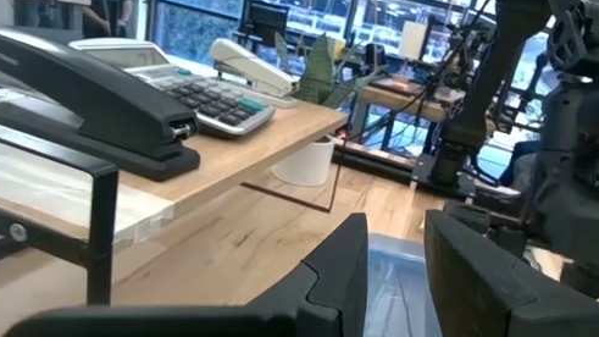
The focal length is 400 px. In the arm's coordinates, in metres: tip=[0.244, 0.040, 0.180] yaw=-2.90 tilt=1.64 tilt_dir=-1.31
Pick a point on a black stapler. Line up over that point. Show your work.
Black stapler: pixel (109, 117)
Where the gripper would land: below the image
Offset right in the image ≈ -0.148 m
Offset up in the image ≈ 0.115 m
Image right, in the arm's axes = (cos(yaw), sin(yaw)) = (cos(-2.90), sin(-2.90)) = (-0.971, -0.239)
Image up, in the arm's axes = (-sin(yaw), cos(yaw)) = (0.239, -0.971)
Move = offset right × image right + offset up × image up = -0.148 × (-0.971, -0.239) + 0.115 × (0.239, -0.971) = (0.171, -0.076) m
Target = tip + move = (0.244, 0.040) + (0.171, -0.076) = (0.415, -0.036) m
Distance to move = √(0.171² + (-0.076)²) = 0.187 m
Already lined up (within 0.02 m)? 0.187 ≥ 0.02, so no
